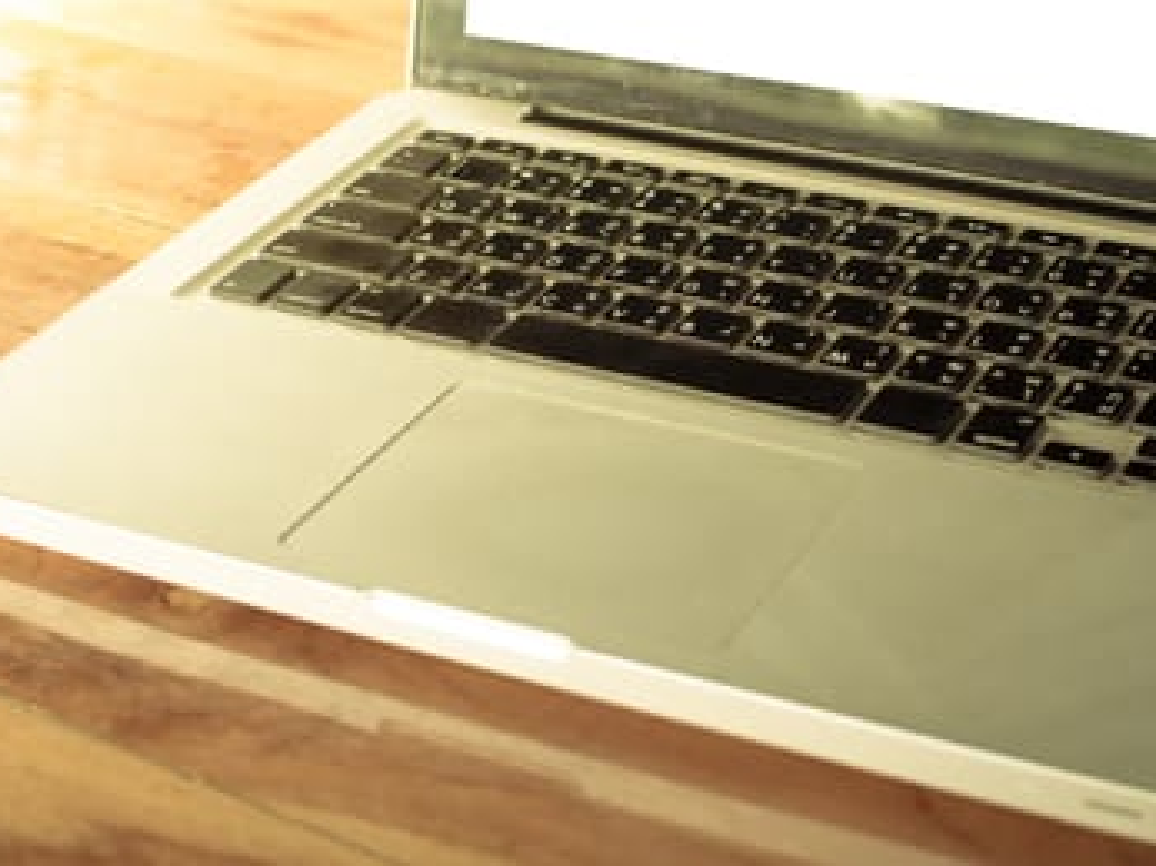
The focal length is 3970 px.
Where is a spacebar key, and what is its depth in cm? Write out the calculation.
Pixel: (681, 364)
Edges: (501, 331), (864, 394)
Size in pixels = sqrt((864 - 501)**2 + (394 - 331)**2) = 368 px
Physical size ~ 8.5 cm
Distance = focal length * physical size / size in pixels = 3970 * 8.5 / 368 = 91.7 cm
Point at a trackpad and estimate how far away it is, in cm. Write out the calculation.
Pixel: (574, 521)
Edges: (294, 527), (821, 527)
Size in pixels = 821 - 294 = 527 px
Physical size ~ 11.5 cm
Distance = focal length * physical size / size in pixels = 3970 * 11.5 / 527 = 86.6 cm
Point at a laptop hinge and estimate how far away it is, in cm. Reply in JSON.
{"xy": [944, 181], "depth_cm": 100.2}
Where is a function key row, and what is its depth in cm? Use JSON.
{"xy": [867, 221], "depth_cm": 97.4}
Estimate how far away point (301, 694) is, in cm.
86.3
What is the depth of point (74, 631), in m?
0.889
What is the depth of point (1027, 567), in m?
0.843
